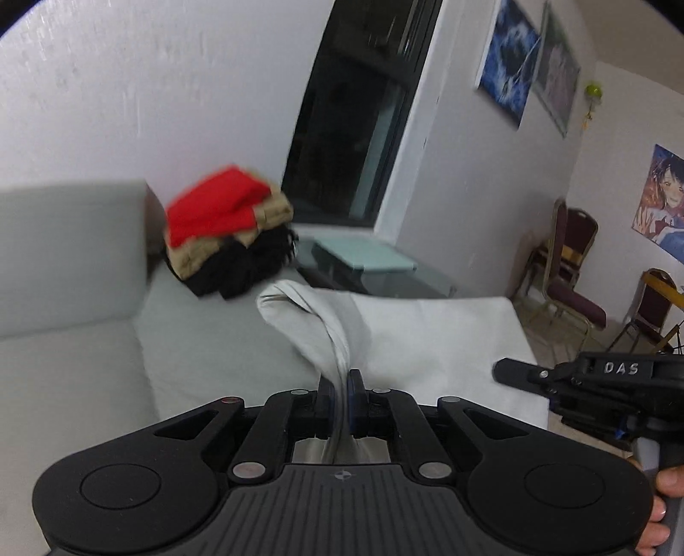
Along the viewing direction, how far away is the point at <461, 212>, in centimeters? Approximately 134.4 centimeters.
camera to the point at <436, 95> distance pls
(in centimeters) Maybe 96.0 centimeters.
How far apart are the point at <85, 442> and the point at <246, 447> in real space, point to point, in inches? About 15.4 inches.
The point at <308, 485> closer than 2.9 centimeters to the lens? No
